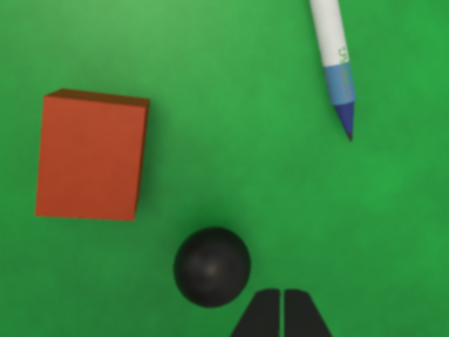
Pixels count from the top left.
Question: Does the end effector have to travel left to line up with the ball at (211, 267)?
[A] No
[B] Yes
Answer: B

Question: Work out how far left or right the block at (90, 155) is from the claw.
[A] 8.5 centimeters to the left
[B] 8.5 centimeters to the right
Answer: A

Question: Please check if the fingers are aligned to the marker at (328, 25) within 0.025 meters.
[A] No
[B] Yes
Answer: A

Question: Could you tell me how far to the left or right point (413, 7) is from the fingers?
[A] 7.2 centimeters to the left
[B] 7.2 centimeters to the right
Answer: B

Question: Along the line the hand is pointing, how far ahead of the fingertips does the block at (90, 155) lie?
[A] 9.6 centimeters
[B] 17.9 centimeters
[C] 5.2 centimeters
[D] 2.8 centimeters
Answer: A

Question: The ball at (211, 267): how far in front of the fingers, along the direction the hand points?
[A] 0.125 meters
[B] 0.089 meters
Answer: B

